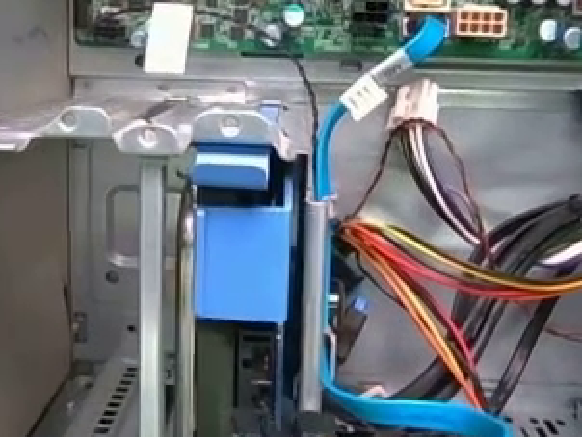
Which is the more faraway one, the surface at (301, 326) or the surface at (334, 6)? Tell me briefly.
Looks like the surface at (334, 6).
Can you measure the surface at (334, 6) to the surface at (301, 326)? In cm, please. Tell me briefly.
Just about 15.1 cm.
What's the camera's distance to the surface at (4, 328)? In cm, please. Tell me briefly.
24.2 cm from the camera.
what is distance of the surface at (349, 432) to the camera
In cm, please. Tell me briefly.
Roughly 23.6 cm from the viewpoint.
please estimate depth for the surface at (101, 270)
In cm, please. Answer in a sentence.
Its depth is about 33.2 cm.
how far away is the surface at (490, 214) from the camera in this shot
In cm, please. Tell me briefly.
About 32.2 cm.
